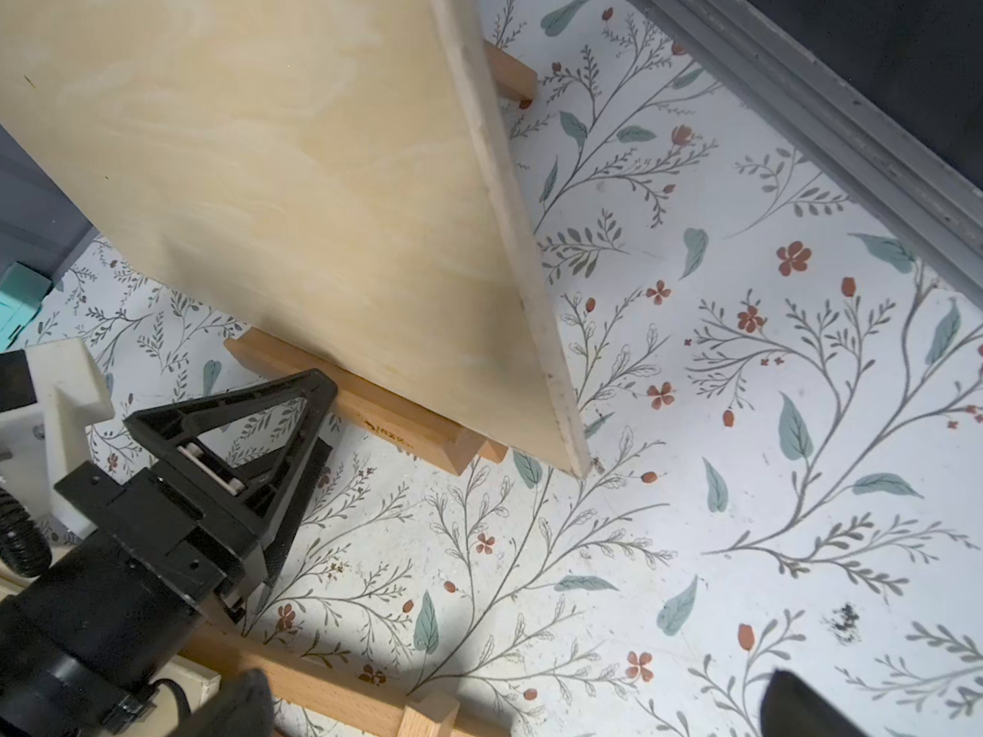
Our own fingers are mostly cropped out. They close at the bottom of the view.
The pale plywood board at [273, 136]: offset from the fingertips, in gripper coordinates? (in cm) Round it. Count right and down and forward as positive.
[-7, -9, 9]
